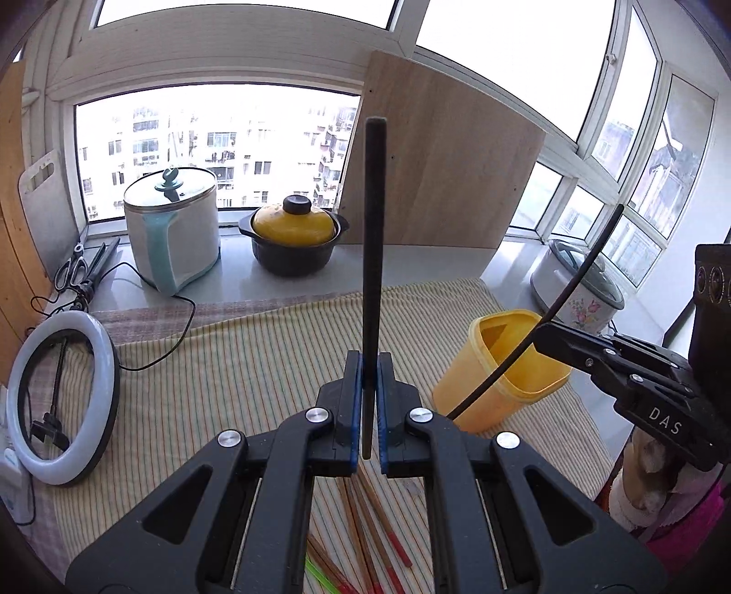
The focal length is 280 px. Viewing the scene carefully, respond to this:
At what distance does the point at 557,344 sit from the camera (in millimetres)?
130

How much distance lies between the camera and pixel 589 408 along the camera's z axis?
40.7cm

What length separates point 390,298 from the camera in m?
0.500

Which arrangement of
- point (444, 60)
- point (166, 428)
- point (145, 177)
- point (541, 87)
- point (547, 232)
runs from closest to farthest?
point (166, 428), point (145, 177), point (444, 60), point (541, 87), point (547, 232)

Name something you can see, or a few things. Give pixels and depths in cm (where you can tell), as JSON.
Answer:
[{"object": "yellow-lidded clay pot", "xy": [292, 238], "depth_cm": 43.5}, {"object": "open yellow container", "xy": [502, 379]}, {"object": "striped cloth", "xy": [256, 366], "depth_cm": 33.5}, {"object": "black chopstick", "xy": [374, 229]}, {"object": "ring light", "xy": [59, 398]}, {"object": "flowered cooker", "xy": [580, 288]}]

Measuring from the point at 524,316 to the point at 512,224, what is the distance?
81.3 centimetres

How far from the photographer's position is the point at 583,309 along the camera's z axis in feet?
1.672

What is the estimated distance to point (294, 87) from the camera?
435mm

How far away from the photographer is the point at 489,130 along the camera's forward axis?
546 millimetres

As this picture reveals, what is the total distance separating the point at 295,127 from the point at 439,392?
55.0cm

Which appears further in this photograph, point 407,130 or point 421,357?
point 407,130

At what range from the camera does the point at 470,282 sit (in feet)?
1.990

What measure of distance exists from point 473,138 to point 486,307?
15.11 inches

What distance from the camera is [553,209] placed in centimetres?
97.8

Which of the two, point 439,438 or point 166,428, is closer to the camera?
point 439,438

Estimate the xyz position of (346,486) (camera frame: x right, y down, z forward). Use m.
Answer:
(-0.021, 0.213, 0.249)

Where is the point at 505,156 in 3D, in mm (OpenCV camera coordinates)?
(366, -347, 613)

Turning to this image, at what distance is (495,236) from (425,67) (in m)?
0.549
